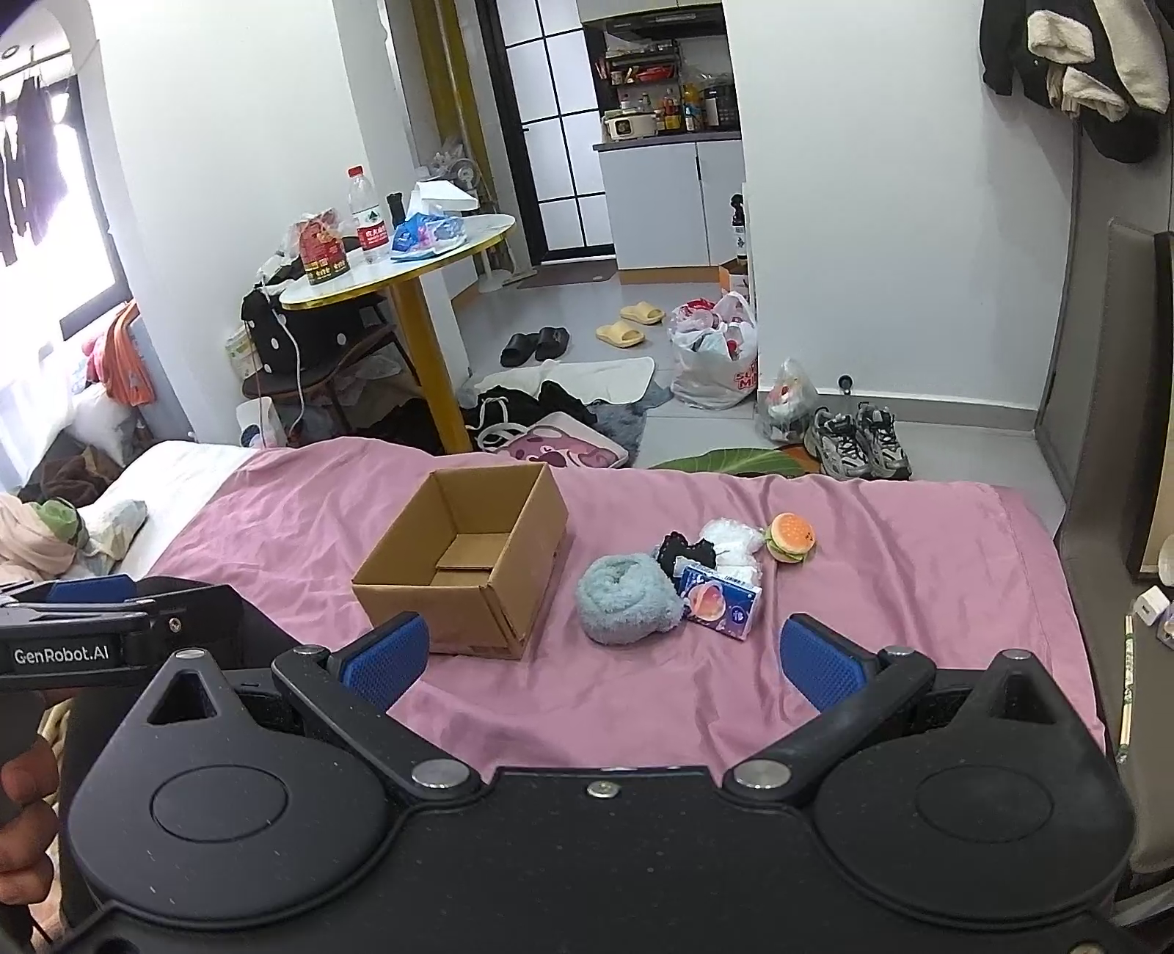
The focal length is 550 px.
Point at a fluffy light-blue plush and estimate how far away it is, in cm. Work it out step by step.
Pixel: (625, 597)
Edges: (579, 613), (670, 582)
Size in pixels = sqrt((670 - 579)**2 + (613 - 582)**2) = 96 px
Real size ~ 8.8 cm
Distance = focal length * real size / size in pixels = 550 * 8.8 / 96 = 50.4 cm
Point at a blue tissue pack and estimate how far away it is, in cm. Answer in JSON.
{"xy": [723, 604], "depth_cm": 48.1}
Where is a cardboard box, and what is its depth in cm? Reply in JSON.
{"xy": [467, 558], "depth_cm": 63.1}
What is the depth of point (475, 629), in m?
0.467
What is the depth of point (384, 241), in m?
1.010
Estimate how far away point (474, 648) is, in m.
0.491
